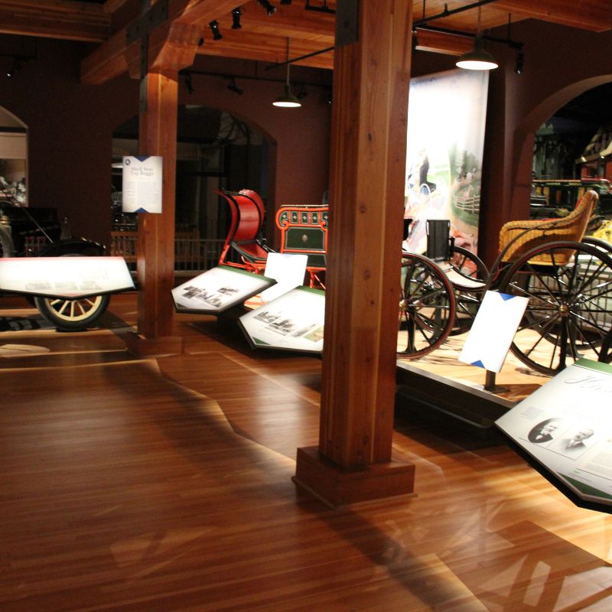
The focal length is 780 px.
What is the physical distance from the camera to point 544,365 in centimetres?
550

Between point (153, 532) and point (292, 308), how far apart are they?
3.36m

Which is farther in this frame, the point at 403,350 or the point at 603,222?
the point at 603,222

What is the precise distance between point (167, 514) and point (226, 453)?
86 centimetres

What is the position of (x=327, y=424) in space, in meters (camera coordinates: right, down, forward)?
(0.10, 0.56, 3.70)

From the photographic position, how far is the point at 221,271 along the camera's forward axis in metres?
7.86

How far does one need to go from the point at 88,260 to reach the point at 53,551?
14.7 ft

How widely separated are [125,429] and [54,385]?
129 cm

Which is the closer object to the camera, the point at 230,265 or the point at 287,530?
the point at 287,530

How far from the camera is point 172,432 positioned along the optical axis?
4.57m

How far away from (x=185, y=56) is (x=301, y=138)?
6.58m

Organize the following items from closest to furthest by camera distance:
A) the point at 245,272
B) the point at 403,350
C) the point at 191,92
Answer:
1. the point at 403,350
2. the point at 245,272
3. the point at 191,92

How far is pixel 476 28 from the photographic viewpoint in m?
9.23

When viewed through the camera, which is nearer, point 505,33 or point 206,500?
point 206,500

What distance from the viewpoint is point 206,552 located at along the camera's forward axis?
3.04m

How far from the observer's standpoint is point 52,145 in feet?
36.4

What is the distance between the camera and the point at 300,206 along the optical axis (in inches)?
340

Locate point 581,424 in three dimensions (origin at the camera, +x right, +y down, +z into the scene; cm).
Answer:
(113, 49, 323)

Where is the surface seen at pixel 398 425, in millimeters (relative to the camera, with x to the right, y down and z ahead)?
(590, 760, 4980)

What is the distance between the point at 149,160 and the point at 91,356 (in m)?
1.73

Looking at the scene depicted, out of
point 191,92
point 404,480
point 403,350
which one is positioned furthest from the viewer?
point 191,92

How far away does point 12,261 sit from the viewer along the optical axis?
6883 millimetres

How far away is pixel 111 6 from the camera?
8.98 m
